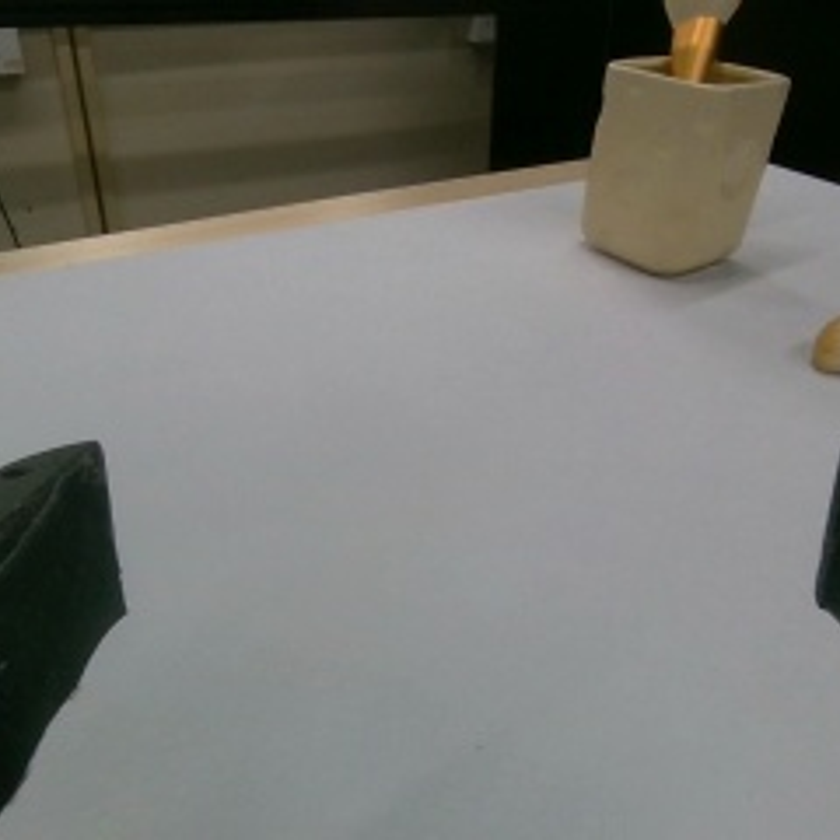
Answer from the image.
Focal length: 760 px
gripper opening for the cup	9 cm
